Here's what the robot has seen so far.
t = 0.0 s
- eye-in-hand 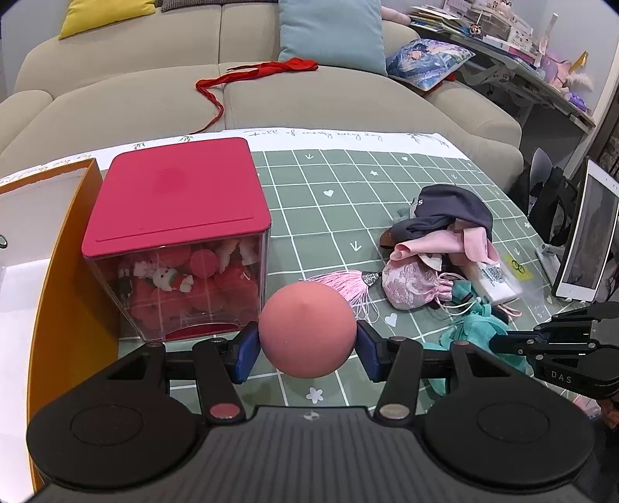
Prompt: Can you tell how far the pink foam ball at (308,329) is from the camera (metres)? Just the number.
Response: 0.122

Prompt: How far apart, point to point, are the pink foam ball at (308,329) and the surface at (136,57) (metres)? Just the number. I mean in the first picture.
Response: 1.220

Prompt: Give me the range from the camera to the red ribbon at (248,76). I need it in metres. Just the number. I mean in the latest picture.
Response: 0.664

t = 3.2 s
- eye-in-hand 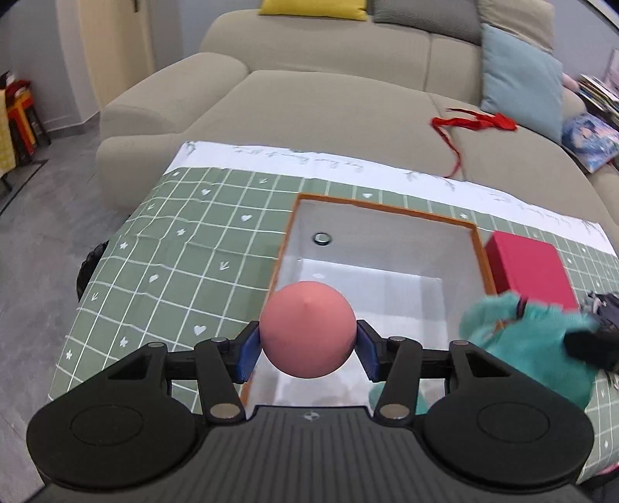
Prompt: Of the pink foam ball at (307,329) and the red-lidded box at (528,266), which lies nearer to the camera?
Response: pink foam ball

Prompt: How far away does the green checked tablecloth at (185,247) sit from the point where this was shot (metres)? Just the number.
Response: 0.402

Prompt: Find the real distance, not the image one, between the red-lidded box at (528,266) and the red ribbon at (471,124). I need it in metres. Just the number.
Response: 0.662

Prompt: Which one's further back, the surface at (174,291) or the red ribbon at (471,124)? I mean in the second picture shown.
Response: red ribbon at (471,124)

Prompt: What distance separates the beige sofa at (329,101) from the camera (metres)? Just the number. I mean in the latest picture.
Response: 0.769

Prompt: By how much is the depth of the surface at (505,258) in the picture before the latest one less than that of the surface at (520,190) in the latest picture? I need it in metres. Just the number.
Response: 0.213

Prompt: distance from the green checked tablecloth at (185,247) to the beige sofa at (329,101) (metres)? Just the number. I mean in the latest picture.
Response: 0.631

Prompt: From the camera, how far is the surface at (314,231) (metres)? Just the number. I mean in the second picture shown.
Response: 0.355

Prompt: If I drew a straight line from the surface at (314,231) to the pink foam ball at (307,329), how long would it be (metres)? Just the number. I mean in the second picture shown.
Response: 0.241

